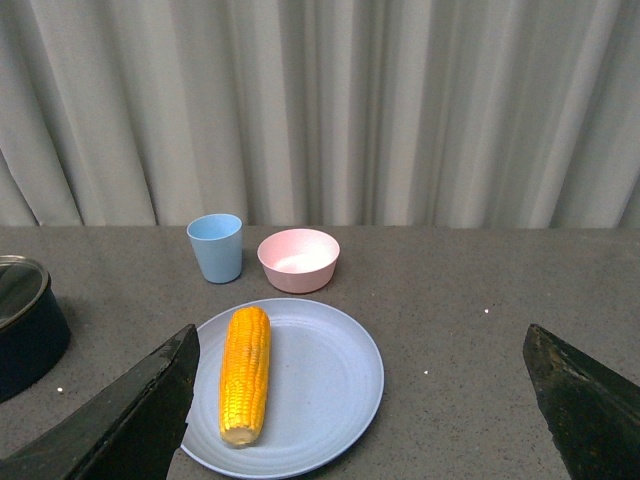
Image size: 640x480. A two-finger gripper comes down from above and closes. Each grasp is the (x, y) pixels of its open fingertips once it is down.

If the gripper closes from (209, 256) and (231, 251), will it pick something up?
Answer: No

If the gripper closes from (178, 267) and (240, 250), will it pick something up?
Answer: No

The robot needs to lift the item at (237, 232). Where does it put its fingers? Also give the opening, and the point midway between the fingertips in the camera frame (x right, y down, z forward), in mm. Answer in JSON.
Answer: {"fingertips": [[188, 260], [251, 248]], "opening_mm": 89, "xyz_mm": [-142, 13, 565]}

